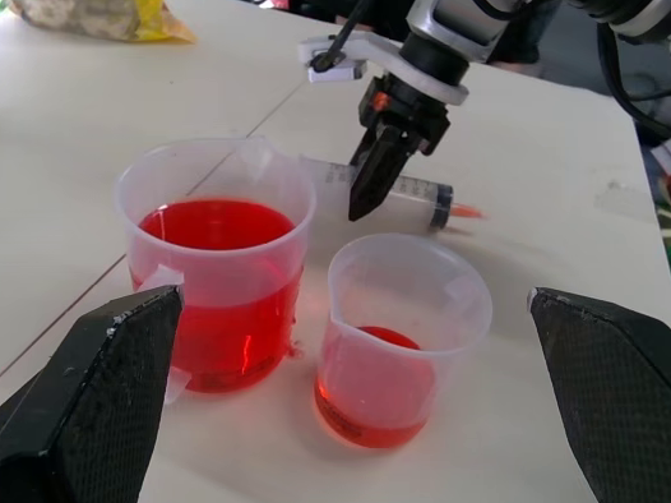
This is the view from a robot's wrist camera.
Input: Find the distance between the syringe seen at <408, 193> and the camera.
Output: About 14.5 inches.
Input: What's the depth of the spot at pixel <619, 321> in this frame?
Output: About 3.0 inches.
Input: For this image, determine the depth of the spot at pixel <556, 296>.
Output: About 3.7 inches.
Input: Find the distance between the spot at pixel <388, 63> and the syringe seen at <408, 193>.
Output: About 3.6 inches.
